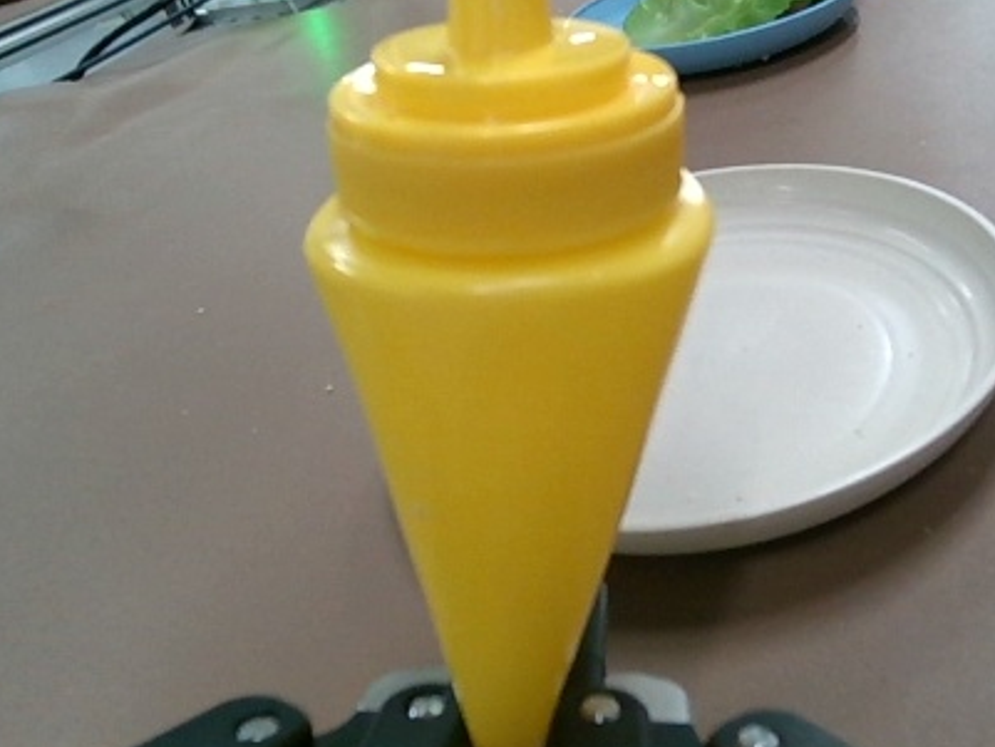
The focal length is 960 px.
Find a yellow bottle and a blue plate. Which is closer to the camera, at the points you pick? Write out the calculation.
Yellow bottle: pixel (504, 249), depth ≈ 9.0 cm
Blue plate: pixel (743, 48), depth ≈ 54.2 cm
Compare the depths: 9.0 < 54.2
Closer: yellow bottle
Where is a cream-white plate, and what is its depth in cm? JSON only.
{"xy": [859, 308], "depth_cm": 31.8}
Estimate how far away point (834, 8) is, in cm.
55.5
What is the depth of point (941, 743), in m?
0.19
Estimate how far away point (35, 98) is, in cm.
94.6
